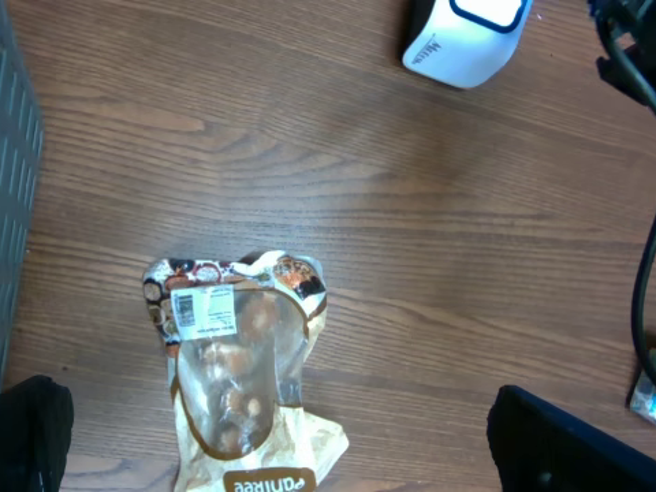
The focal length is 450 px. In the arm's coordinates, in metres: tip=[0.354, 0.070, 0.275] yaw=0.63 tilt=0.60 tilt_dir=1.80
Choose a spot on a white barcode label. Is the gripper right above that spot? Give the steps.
White barcode label: at (202, 305)
Spot straight below the gripper: (189, 320)
Offset right in the image ≈ 0.010 m
Offset up in the image ≈ 0.012 m
Image right, in the arm's axes = (cos(yaw), sin(yaw)) = (cos(0.63), sin(0.63)) = (0.808, 0.589)
Image up, in the arm's axes = (-sin(yaw), cos(yaw)) = (-0.589, 0.808)
Move = offset right × image right + offset up × image up = 0.010 × (0.808, 0.589) + 0.012 × (-0.589, 0.808) = (0.001, 0.016) m
New position = tip + move = (0.354, 0.070) + (0.001, 0.016) = (0.355, 0.086) m
Length of the move = √(0.001² + 0.016²) = 0.016 m
Lined up (within 0.02 m)? 0.016 < 0.02, so yes
